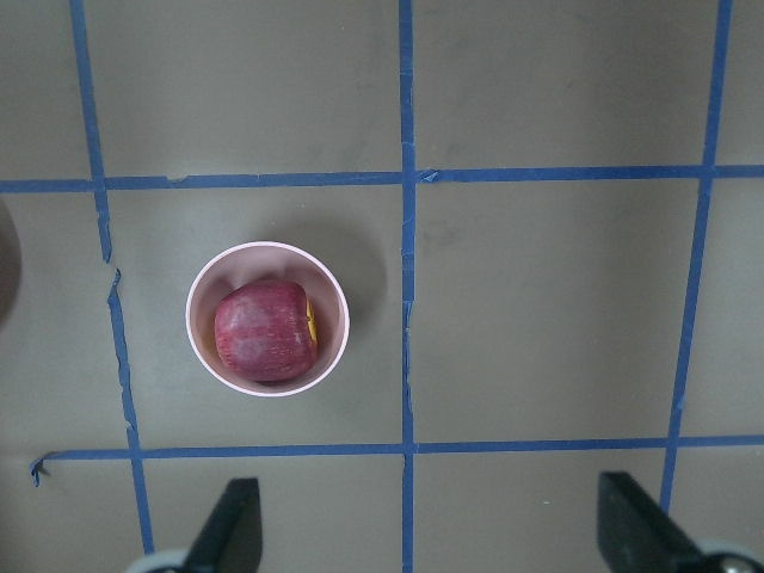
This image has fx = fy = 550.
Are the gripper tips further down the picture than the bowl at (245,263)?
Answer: Yep.
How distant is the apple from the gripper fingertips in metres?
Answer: 0.248
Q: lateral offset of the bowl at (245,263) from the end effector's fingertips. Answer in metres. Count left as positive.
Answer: 0.124
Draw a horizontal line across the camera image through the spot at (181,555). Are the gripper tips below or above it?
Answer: Above.
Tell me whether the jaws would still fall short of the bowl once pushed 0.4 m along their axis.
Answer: Nope.
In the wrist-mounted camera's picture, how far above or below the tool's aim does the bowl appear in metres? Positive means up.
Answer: 0.049
